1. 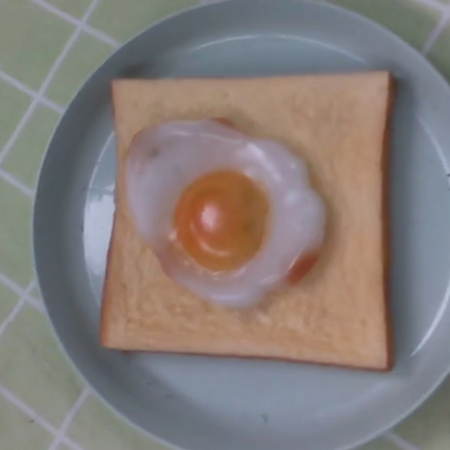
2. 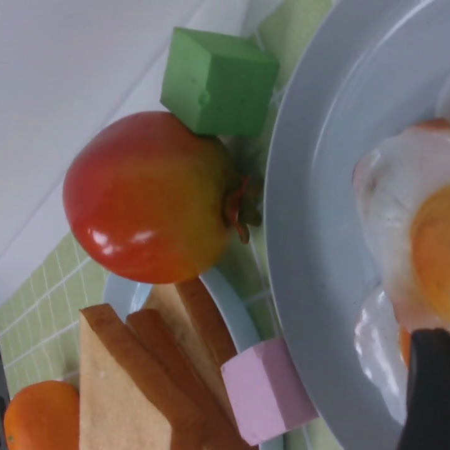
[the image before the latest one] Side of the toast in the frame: right.
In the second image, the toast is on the left.
